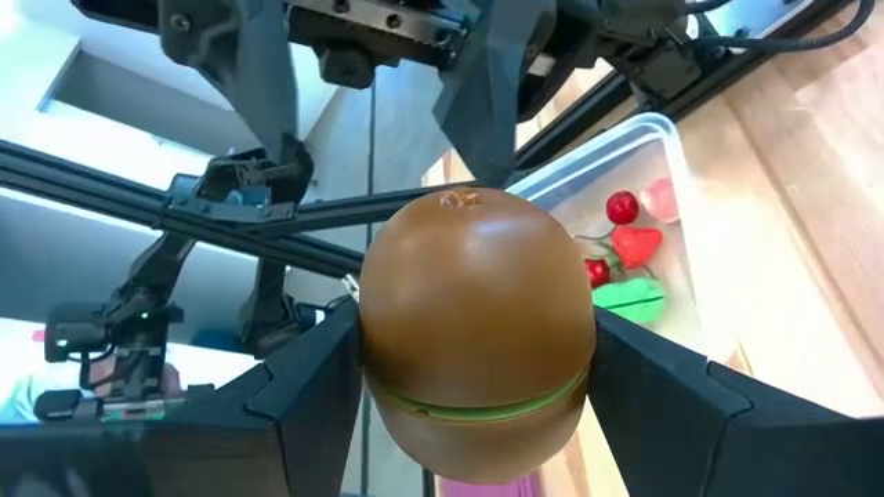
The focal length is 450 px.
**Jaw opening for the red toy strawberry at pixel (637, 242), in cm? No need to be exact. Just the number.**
3

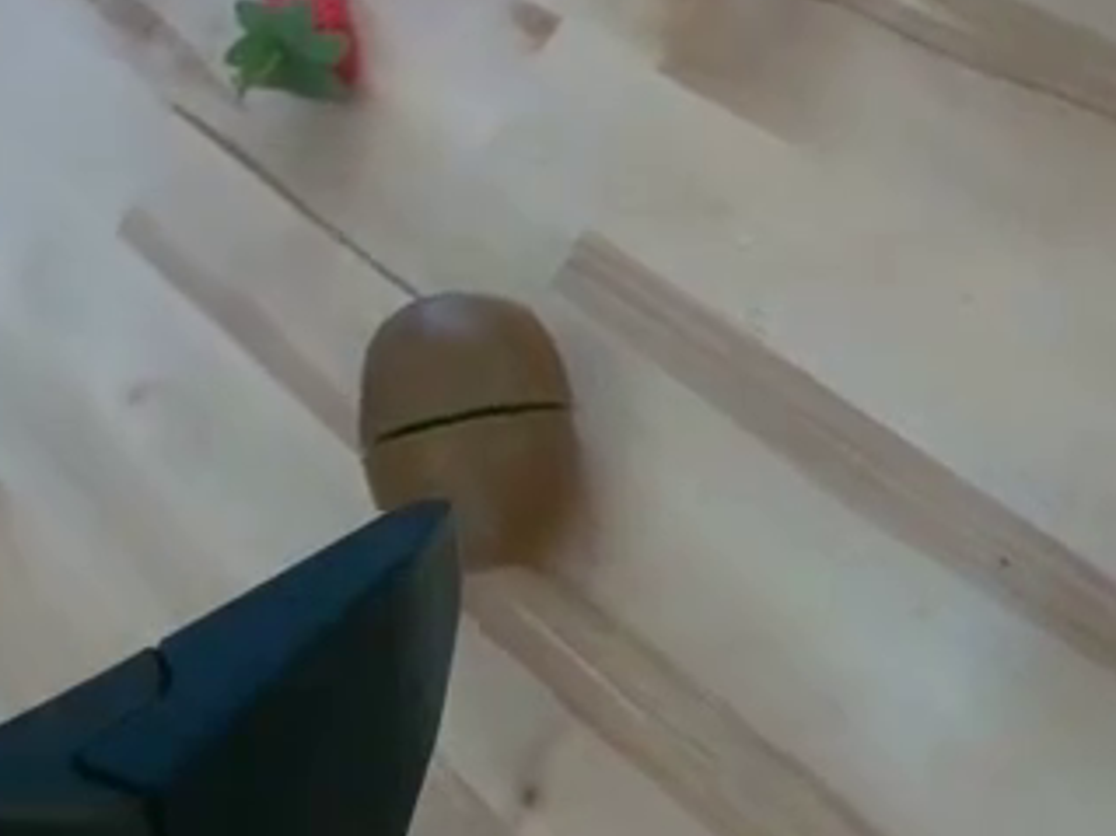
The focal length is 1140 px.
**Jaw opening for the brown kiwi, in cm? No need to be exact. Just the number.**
5

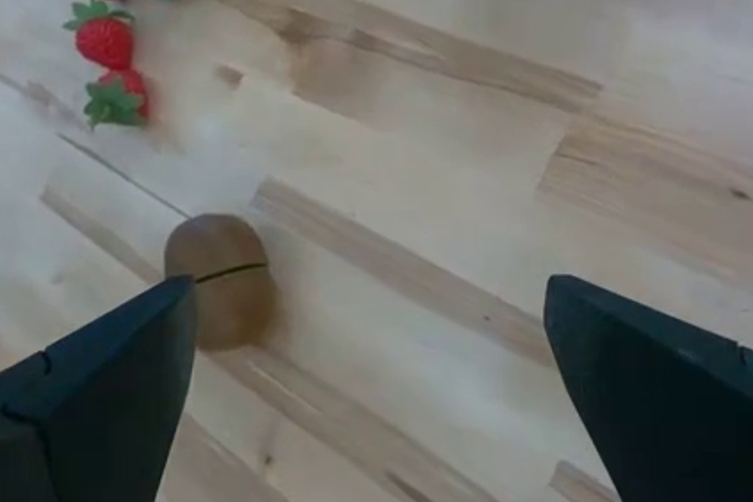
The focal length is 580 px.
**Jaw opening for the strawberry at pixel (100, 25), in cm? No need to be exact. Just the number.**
4

